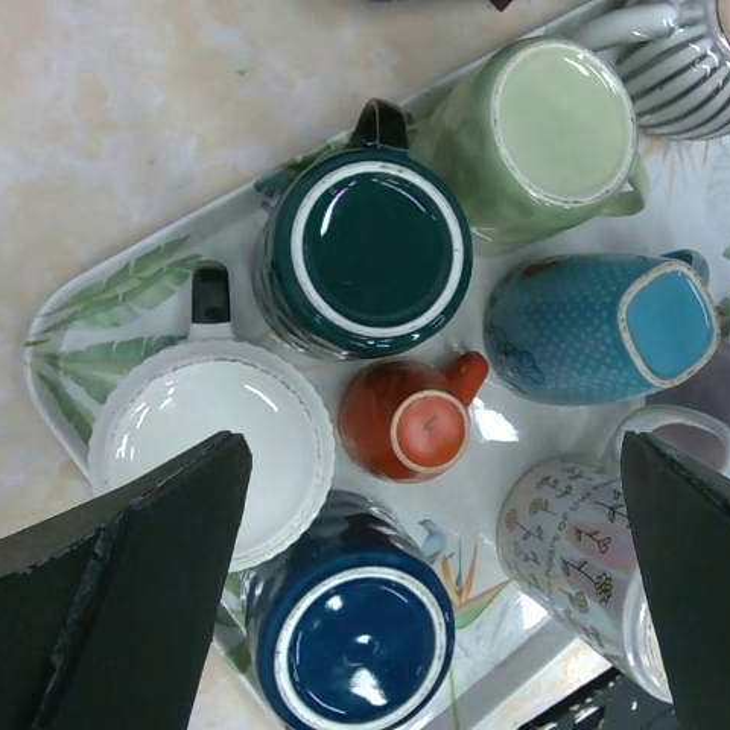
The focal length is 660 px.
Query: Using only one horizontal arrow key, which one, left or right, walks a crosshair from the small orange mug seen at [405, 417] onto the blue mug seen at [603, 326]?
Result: Right
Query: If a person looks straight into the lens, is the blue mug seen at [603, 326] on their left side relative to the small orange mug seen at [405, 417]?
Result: Yes
